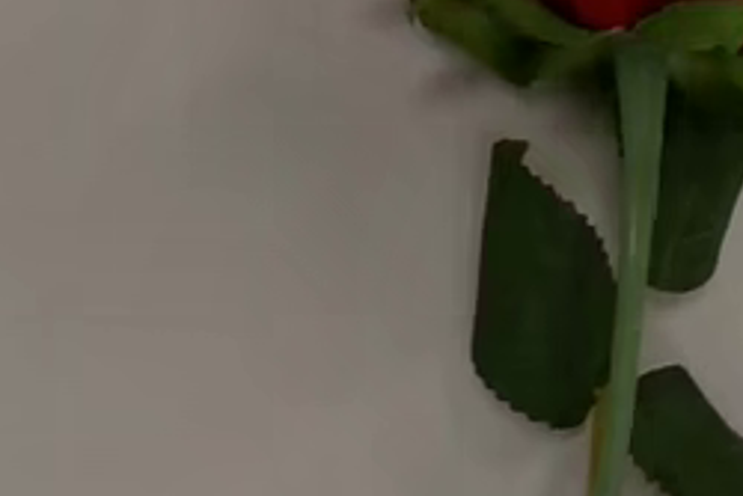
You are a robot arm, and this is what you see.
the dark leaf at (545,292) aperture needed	25 mm
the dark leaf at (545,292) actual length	41 mm
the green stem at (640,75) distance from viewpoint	194 mm
